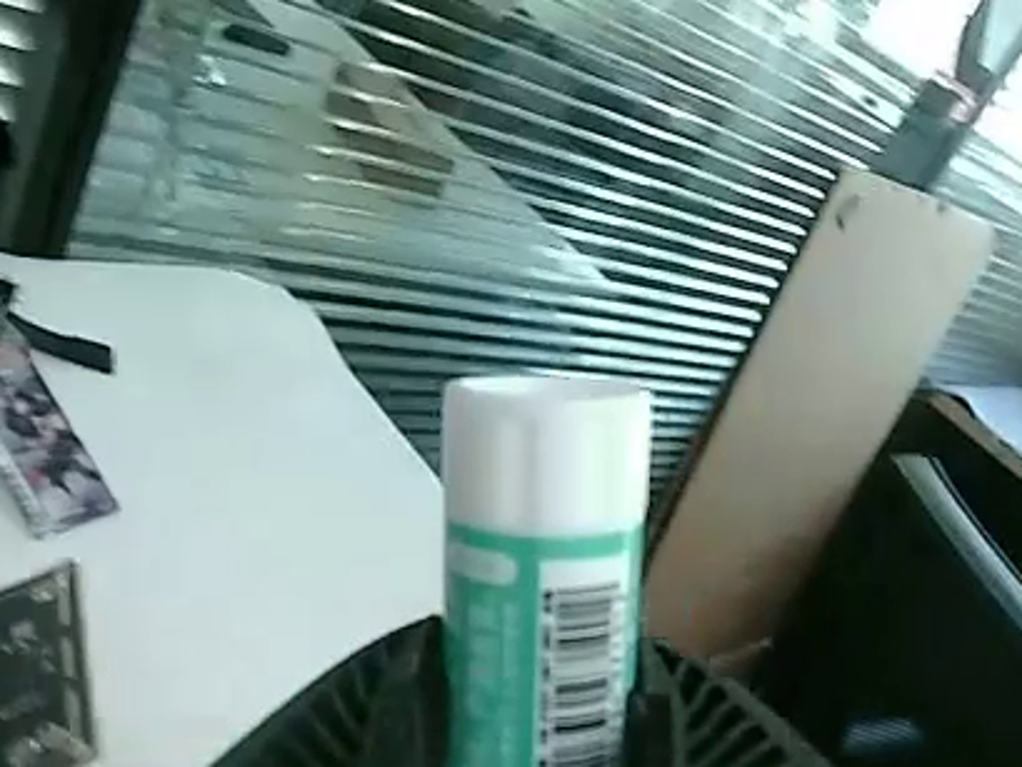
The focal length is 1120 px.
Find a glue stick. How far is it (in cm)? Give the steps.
Pixel: (545, 480)
Edge pixels: (447, 725), (627, 727)
Size in pixels = sqrt((627 - 447)^2 + (727 - 725)^2) = 180 px
True size: about 2.0 cm
Depth = focal length * true size / size in pixels = 1120 * 2.0 / 180 = 12.4 cm
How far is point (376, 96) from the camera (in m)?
0.79
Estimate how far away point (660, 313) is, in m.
1.16
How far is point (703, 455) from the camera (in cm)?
129.7
